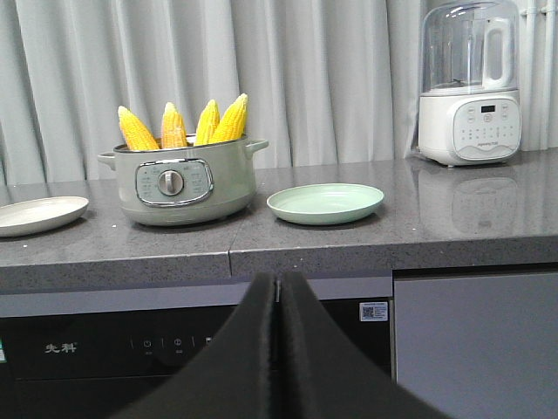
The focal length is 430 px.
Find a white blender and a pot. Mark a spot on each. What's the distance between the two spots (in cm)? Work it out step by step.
White blender: pixel (470, 83), depth ≈ 101.8 cm
Pot: pixel (179, 182), depth ≈ 67.9 cm
Difference across the image ≈ 65.0 cm
Depth difference = 101.8 − 67.9 = 33.9 cm
Straight-line distance = √(difference across the image² + depth difference²) = √(65.0² + 33.9²) = 73.3 cm
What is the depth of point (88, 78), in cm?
119.4
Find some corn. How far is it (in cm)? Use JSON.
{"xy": [171, 128], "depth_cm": 85.5}
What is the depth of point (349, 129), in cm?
121.6
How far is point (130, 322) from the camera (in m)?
0.66
